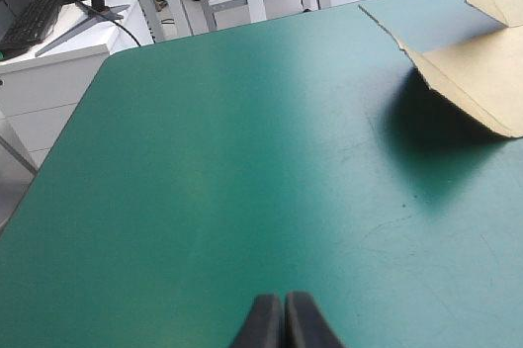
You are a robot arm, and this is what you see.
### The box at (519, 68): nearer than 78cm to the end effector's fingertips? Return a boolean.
True

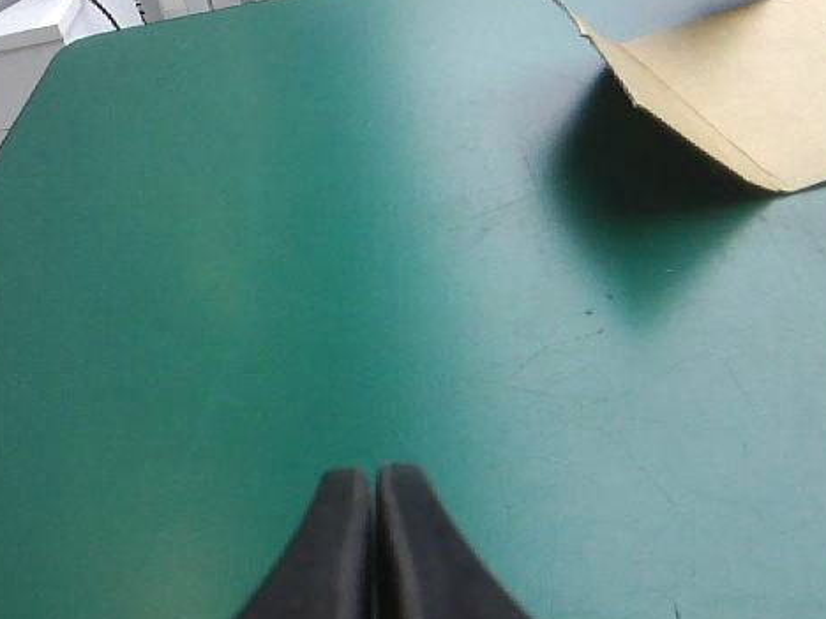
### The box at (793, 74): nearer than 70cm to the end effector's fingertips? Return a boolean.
True

